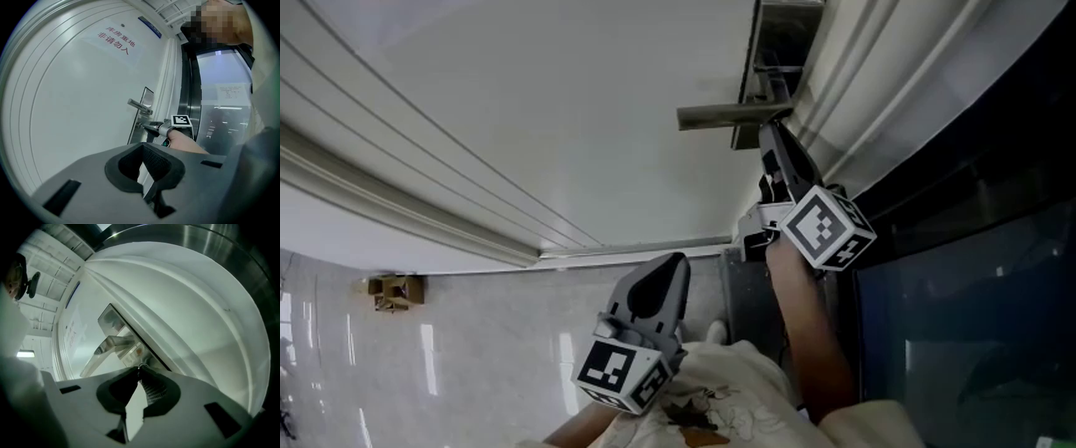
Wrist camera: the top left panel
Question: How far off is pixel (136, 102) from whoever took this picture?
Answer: 24.1 cm.

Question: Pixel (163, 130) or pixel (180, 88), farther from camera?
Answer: Pixel (180, 88).

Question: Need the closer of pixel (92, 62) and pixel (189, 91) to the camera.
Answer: Pixel (92, 62).

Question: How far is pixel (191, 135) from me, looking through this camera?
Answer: 18.0 cm.

